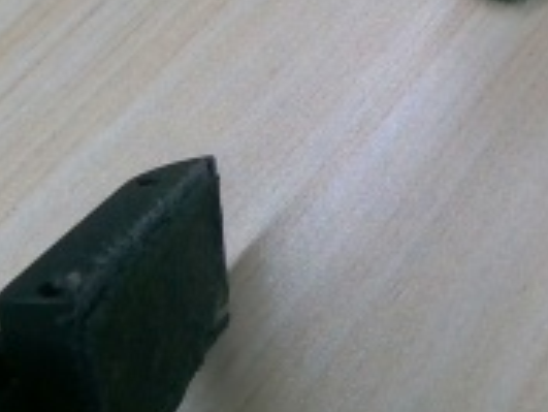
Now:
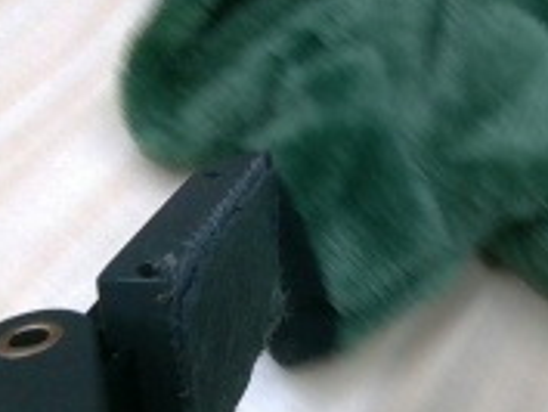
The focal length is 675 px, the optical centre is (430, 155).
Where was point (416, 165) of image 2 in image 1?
out of view
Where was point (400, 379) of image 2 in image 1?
out of view
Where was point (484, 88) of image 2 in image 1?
out of view
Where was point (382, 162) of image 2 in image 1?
out of view
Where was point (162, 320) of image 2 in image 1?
on the gripper
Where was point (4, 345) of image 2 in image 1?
on the gripper
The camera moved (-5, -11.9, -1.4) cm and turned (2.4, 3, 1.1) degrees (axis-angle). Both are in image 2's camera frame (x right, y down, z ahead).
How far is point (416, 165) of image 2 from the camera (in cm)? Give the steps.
Match in image 1: out of view, so can't triangulate
Depth ≈ 15.3 cm
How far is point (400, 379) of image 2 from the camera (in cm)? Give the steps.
Match in image 1: out of view, so can't triangulate
Depth ≈ 16.6 cm
